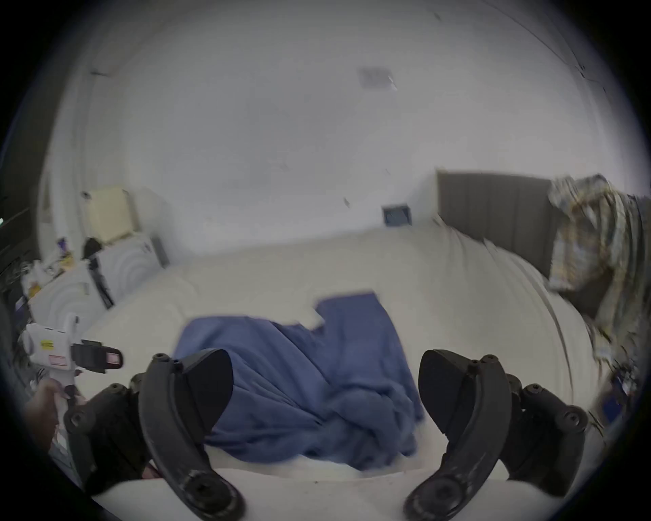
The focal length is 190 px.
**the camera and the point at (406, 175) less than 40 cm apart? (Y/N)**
N

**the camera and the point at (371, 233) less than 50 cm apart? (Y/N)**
N

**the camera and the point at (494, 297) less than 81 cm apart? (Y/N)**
Y

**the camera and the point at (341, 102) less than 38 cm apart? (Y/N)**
N

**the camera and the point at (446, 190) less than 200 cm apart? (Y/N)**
Y

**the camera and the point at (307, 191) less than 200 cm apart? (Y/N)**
Y

